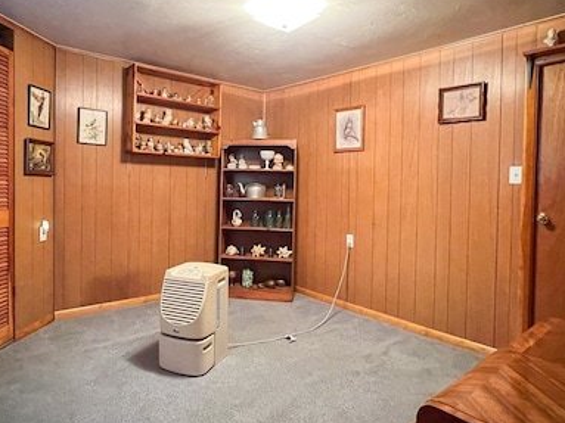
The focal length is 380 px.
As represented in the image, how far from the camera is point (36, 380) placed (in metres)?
1.94

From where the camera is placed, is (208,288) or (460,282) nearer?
(208,288)

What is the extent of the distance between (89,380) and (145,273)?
1.34 metres

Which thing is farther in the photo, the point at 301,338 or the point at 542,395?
the point at 301,338

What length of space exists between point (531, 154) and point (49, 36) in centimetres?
313

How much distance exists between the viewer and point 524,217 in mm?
2344

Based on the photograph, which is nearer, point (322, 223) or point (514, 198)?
point (514, 198)

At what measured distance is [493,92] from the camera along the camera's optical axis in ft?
8.16

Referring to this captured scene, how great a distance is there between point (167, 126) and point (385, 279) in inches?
86.5

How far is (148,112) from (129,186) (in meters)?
0.65

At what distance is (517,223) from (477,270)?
0.39m

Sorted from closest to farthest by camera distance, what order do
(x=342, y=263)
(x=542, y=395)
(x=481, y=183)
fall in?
(x=542, y=395) → (x=481, y=183) → (x=342, y=263)

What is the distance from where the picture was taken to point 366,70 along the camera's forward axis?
314cm

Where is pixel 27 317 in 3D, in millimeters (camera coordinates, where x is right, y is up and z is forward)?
(-1758, -720, 2491)

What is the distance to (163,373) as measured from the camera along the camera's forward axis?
211 centimetres

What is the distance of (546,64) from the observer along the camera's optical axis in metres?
2.23

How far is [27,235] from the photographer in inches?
96.2

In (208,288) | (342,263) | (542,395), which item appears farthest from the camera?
(342,263)

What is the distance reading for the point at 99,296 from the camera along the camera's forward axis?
2993mm

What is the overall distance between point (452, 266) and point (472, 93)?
3.79 ft

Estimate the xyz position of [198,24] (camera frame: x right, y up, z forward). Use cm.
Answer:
(-52, 114, 221)

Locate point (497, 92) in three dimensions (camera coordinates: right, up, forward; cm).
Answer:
(132, 76, 247)

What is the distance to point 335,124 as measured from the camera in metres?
3.38
